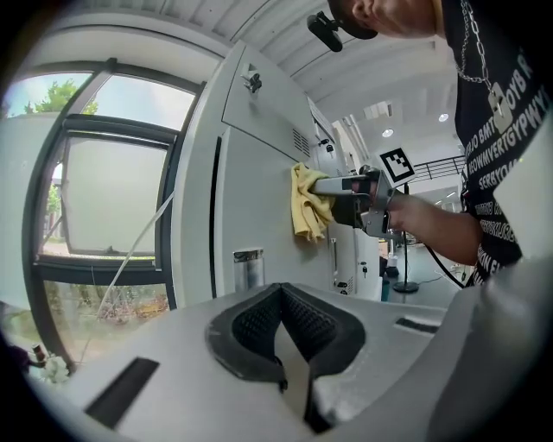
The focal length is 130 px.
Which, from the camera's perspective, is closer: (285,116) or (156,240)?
(285,116)

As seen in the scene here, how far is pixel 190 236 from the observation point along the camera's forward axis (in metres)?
0.118

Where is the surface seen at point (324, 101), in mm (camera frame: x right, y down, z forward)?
(607, -1525, 1283)

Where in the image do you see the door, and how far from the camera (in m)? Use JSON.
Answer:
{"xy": [255, 208], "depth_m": 0.163}

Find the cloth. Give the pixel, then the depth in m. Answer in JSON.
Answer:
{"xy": [307, 203], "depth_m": 0.232}

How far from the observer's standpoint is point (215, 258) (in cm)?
12.5

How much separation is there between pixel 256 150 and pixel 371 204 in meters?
0.209

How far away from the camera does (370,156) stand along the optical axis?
5.557m

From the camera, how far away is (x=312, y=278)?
0.817 ft

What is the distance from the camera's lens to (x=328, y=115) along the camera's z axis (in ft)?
4.369

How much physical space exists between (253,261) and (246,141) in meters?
0.173

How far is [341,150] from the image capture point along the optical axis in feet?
1.961

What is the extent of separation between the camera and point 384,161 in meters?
0.166

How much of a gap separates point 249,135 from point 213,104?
0.249 feet

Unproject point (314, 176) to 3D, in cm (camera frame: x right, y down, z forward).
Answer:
(6.7, -7.7, 22.2)

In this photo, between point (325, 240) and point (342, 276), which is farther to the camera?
point (342, 276)

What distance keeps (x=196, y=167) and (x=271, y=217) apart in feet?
0.378

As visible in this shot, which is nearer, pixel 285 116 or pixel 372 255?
pixel 285 116

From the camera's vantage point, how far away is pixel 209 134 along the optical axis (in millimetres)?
143
